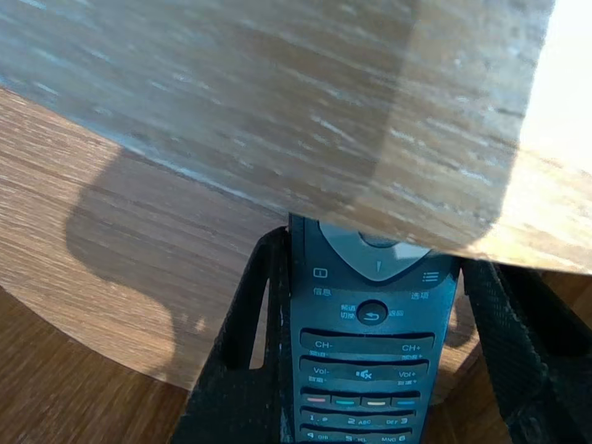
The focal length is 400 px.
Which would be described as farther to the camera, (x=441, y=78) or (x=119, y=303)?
(x=119, y=303)

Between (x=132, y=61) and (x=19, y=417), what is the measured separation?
176mm

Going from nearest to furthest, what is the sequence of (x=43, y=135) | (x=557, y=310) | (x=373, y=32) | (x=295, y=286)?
1. (x=373, y=32)
2. (x=557, y=310)
3. (x=295, y=286)
4. (x=43, y=135)

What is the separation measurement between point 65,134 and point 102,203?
0.101 feet

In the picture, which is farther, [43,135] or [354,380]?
[43,135]

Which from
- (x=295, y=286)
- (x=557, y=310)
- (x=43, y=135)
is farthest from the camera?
(x=43, y=135)

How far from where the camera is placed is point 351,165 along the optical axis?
0.167 feet

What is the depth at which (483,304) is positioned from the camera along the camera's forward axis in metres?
0.09

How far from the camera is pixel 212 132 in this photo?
51 mm

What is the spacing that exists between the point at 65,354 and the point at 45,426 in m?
0.04

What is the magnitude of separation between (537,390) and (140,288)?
0.16 metres

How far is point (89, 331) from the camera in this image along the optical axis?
0.20m

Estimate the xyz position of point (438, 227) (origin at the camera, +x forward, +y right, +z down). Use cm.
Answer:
(5.3, 1.9, 0.1)

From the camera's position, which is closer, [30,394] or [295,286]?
[295,286]

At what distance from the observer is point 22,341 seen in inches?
7.14

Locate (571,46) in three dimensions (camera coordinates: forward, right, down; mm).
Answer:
(44, 32, -20)

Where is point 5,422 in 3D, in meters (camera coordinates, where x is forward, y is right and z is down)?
(0.157, -0.115, 0.080)

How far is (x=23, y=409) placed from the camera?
0.537 feet

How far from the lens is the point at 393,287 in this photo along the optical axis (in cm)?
10.1

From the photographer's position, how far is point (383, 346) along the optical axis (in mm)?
110

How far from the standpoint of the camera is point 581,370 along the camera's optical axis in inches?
2.49

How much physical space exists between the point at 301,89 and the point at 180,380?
196 mm

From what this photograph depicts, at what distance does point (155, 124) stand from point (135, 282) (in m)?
0.15
